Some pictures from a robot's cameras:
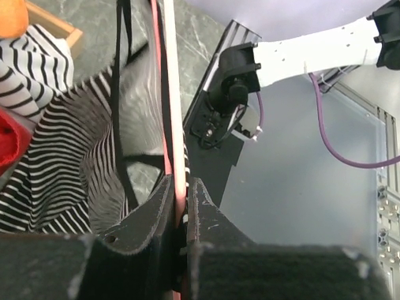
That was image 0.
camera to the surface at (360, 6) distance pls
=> ~70.2 cm
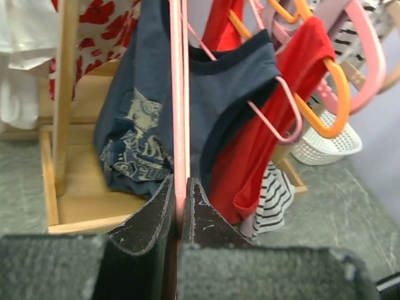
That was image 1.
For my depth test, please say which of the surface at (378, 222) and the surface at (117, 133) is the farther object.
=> the surface at (378, 222)
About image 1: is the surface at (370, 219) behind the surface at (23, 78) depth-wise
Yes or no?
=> yes
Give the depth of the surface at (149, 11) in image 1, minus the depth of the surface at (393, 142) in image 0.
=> -42.5 cm
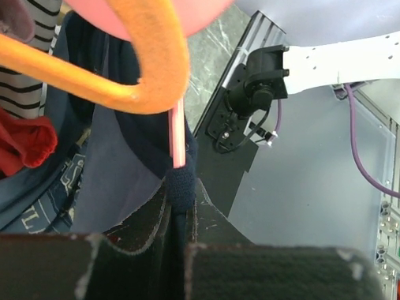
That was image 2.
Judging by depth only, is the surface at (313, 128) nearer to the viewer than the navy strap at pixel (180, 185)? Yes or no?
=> no
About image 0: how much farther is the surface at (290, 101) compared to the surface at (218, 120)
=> ~14.8 cm
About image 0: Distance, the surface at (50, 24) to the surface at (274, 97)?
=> ~50.0 cm
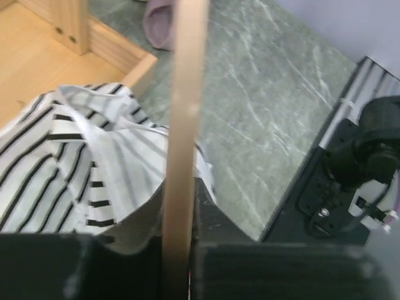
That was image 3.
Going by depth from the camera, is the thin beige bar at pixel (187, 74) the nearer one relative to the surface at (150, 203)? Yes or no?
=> yes
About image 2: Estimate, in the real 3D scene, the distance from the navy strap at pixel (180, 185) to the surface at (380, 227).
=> ~78.2 cm
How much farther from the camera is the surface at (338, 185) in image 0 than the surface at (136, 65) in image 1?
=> 22.6 cm
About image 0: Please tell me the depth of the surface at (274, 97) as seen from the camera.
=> ~75.1 cm
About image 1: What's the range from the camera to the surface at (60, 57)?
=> ~35.5 cm
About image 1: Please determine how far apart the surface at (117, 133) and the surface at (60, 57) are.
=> ~23.3 cm
